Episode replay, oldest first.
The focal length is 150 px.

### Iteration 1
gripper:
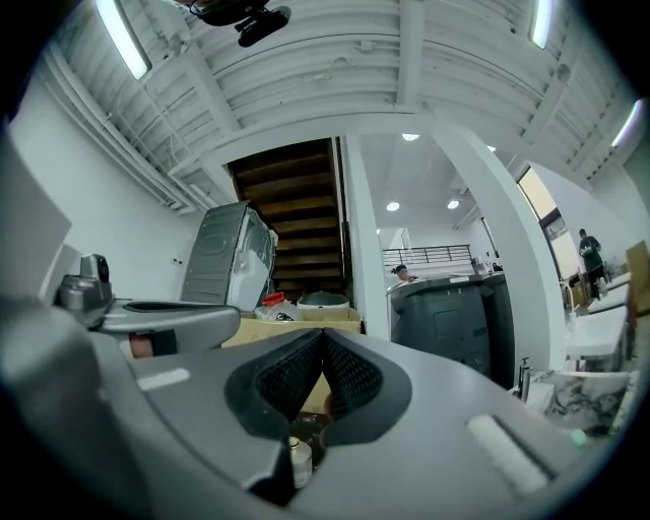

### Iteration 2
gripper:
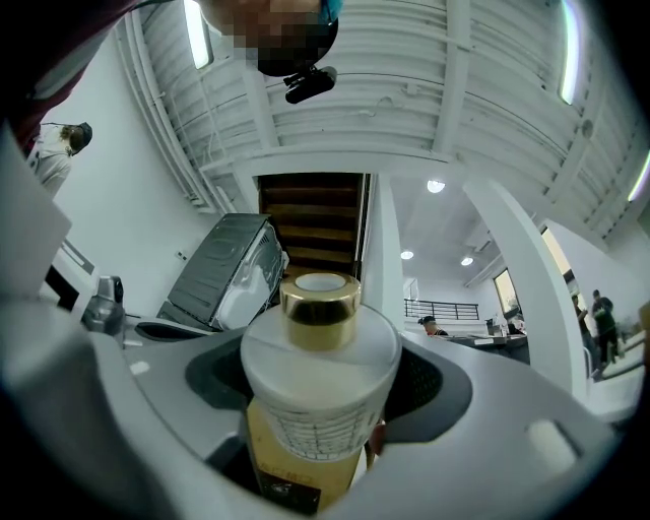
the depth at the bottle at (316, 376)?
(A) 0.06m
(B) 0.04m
A

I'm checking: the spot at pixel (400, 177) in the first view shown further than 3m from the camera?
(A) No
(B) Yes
B

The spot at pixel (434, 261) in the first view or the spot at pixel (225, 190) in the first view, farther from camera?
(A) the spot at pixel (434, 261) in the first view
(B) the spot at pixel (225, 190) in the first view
A

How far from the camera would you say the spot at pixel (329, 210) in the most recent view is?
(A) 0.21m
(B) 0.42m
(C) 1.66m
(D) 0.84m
C

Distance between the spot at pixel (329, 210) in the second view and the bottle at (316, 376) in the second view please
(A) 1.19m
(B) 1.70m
B

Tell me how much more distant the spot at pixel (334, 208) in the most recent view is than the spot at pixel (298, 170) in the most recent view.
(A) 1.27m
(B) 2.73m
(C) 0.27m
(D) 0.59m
C

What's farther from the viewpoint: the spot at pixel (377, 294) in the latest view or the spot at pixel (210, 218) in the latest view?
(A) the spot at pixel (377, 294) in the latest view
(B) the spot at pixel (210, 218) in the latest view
B

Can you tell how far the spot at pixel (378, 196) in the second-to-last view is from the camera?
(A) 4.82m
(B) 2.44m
A

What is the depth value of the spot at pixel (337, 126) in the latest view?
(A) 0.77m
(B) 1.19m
B

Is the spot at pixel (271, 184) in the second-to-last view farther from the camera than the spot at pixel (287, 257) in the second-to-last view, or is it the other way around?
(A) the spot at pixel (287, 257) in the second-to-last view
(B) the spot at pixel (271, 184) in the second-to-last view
A

